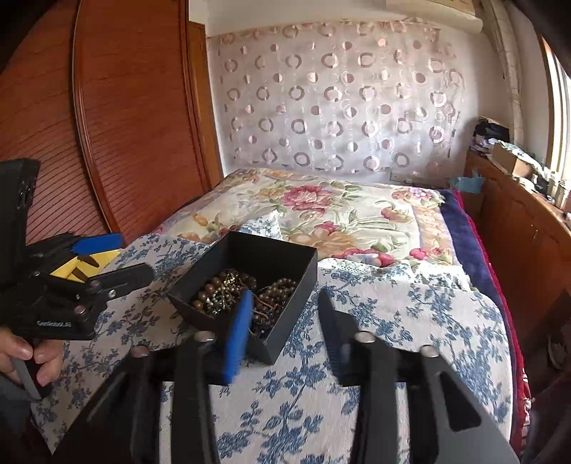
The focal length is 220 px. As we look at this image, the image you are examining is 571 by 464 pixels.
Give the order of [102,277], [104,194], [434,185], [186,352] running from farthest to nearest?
1. [434,185]
2. [104,194]
3. [102,277]
4. [186,352]

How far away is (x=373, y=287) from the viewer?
10.35 inches

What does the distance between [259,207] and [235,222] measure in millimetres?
172

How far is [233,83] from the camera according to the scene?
1.72m

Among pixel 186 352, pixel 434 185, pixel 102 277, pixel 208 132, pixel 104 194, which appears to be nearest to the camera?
pixel 186 352

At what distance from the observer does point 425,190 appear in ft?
3.63

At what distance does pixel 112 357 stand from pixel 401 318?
367mm

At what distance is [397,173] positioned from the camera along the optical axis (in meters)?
1.77

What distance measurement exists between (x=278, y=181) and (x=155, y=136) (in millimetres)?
783

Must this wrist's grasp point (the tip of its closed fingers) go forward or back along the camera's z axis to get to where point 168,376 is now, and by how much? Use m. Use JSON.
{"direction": "back", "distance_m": 0.072}

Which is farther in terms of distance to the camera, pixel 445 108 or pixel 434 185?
pixel 434 185

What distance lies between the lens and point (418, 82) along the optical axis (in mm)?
1205

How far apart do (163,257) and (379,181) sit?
1.98 m

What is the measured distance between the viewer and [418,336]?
196 mm

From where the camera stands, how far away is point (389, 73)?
1.27m

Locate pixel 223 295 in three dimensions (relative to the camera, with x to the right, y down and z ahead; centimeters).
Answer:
(-7.5, 6.7, 25.6)

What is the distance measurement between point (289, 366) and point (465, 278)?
0.73 m

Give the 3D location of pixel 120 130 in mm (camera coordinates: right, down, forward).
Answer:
(-725, -489, 678)

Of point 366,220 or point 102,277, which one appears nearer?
point 102,277

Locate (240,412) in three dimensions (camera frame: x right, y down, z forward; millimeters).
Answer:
(-41, 158, 154)

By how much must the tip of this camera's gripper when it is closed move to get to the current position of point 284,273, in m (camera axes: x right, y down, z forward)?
(-0.001, 0.005, 0.148)

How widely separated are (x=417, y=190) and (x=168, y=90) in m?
1.53

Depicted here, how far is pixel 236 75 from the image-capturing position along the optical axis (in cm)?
166.0

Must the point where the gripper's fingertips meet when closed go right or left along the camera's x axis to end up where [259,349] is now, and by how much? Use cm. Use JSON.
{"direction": "left", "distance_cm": 2.3}

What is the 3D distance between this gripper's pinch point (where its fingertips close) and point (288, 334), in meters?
0.11

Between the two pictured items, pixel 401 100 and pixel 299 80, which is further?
pixel 299 80

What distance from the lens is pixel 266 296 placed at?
0.25 meters
